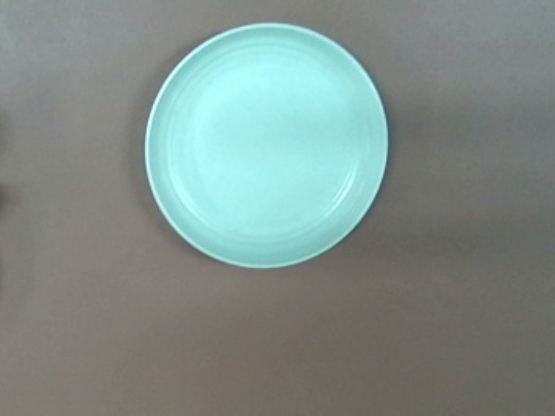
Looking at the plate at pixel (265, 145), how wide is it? Probably around 19.9 centimetres.
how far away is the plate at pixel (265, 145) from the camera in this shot About 52.0 centimetres from the camera.
